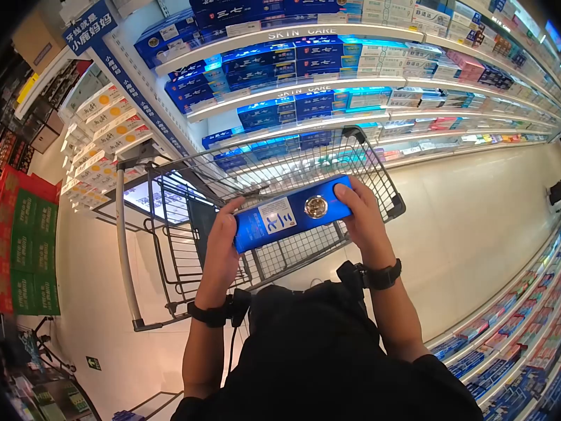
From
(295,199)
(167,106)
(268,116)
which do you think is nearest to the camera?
(295,199)

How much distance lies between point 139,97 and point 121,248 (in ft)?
1.357

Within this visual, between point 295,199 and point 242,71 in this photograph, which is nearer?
point 295,199

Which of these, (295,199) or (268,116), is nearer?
(295,199)

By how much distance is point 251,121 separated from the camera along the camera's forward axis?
81.8cm

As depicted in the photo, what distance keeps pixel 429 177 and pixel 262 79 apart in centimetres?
126.4

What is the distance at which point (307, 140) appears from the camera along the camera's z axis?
40.54 inches

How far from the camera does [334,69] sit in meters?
0.620

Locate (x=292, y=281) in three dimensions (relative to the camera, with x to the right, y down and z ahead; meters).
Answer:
(0.076, 0.450, 1.322)

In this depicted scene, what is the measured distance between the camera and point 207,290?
287mm

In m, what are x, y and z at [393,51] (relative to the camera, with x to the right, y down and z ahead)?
(0.404, -0.579, 0.540)

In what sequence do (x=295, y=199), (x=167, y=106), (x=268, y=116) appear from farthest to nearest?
(x=268, y=116) → (x=167, y=106) → (x=295, y=199)

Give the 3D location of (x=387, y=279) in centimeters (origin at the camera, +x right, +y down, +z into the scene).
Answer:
(16.4, 10.4, 28.9)

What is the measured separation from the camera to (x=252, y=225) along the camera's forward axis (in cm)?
29.8

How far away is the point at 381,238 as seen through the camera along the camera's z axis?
0.285m

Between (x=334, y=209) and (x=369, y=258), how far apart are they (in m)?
0.093

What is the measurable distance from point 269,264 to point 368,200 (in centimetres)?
67.1

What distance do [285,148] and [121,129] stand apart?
30.39 inches

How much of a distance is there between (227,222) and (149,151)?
69.5cm

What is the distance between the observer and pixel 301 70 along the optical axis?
24.03 inches

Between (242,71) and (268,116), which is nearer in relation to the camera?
(242,71)

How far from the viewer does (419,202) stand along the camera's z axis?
1303mm

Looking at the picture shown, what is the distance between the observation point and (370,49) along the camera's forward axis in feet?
1.758
